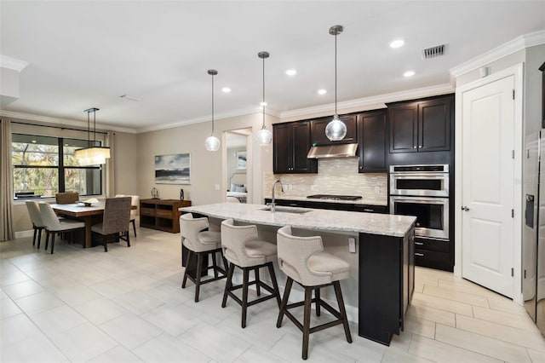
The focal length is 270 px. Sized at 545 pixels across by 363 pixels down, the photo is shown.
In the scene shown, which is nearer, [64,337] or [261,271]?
[64,337]

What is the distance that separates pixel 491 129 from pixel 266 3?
9.38ft

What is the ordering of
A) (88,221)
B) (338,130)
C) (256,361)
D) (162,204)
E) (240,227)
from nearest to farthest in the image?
(256,361) < (240,227) < (338,130) < (88,221) < (162,204)

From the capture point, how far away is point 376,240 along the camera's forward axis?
2.11 meters

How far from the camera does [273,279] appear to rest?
2592 mm

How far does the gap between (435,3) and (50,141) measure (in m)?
7.81

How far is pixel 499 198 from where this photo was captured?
3002 millimetres

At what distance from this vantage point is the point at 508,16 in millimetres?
2320

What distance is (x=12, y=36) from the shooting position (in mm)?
2580

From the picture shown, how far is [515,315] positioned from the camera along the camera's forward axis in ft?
8.39

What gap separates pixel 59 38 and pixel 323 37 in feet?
8.50

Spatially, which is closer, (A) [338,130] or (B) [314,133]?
(A) [338,130]

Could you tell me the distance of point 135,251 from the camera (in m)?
4.77

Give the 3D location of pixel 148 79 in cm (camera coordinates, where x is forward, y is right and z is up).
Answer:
(379, -175, 144)

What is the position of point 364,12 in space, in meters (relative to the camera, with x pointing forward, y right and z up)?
(2.24, 0.76, 1.41)

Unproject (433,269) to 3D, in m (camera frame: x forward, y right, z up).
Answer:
(3.78, 2.27, -1.24)

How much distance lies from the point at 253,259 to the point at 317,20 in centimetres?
219

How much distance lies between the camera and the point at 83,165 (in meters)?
6.93

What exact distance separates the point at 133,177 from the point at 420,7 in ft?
25.8

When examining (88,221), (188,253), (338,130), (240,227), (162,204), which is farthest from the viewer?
(162,204)

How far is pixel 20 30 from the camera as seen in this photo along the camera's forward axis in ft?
8.13

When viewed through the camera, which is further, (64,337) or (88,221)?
(88,221)

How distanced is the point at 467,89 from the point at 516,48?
61 centimetres
